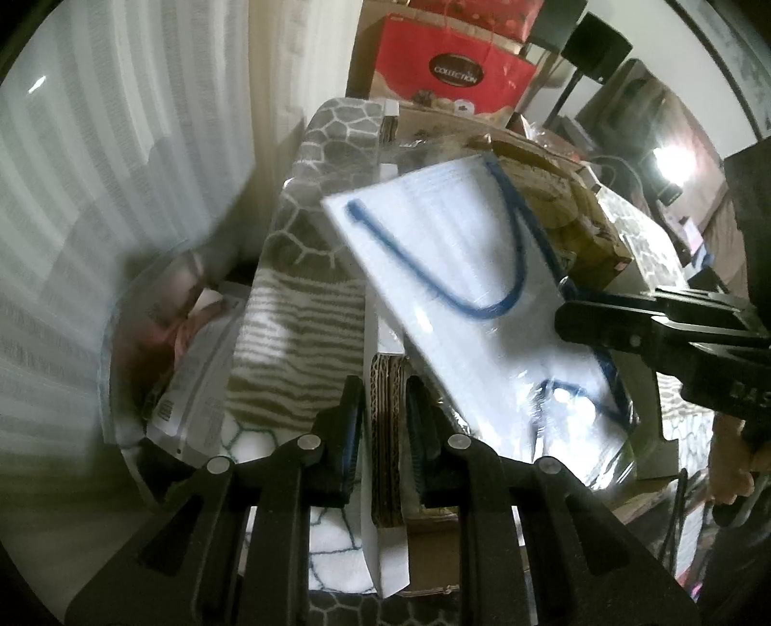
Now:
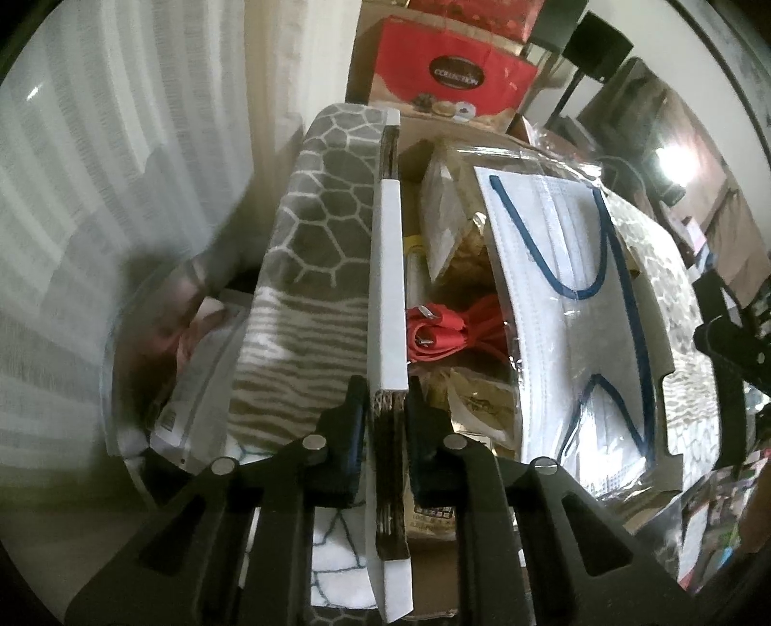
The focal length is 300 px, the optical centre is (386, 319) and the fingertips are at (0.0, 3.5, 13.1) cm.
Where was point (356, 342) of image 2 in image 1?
[354, 322]
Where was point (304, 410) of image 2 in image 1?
[302, 387]
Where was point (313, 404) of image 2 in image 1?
[312, 382]
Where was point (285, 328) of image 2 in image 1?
[284, 307]
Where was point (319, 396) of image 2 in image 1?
[318, 373]
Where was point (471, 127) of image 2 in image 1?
[469, 120]
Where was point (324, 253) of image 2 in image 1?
[323, 237]
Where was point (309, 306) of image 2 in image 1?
[308, 287]
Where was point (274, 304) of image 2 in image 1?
[274, 284]
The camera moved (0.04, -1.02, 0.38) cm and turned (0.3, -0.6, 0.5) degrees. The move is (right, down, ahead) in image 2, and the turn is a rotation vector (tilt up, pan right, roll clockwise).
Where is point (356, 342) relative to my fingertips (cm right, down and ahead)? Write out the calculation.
Match in image 1: (354, 322)
Lens distortion: small
With the camera's turn undone = (354, 322) rotated by (-0.3, 0.6, -0.5) degrees = (357, 324)
Disparity in y = 324 - 342 = -18 px
Pixels from centre = 324 - 319 = 5 px
Depth = (focal length * move down - pixels from centre * move ahead) / disparity = (300 * (-1.02) - 5 * 0.38) / (-18) = (-306 - 1.9) / (-18) = -307.9 / (-18) = 17.1 cm
Right of the camera = (x - centre x) * depth / focal length = (356 - 386) * 17.1 / 300 = -1.7 cm
Down from the camera = (y - centre y) * depth / focal length = (342 - 319) * 17.1 / 300 = 1.3 cm
Offset = (right, down, depth) - fingertips = (-1.7, 1.3, 17.1) - (0.0, 3.5, 13.1) = (-1.7, -2.2, 4.0) cm
Between the fingers? no
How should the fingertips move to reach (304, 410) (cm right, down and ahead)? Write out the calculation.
Match in image 1: (302, 387)
Lens distortion: too large to triangulate
Estimated depth: about 14.8 cm
Right of the camera: about -4.3 cm
Down from the camera: about 4.8 cm
Offset = (right, down, depth) - fingertips = (-4.3, 4.8, 14.8) - (0.0, 3.5, 13.1) = (-4.3, 1.3, 1.7) cm
Between the fingers? maybe
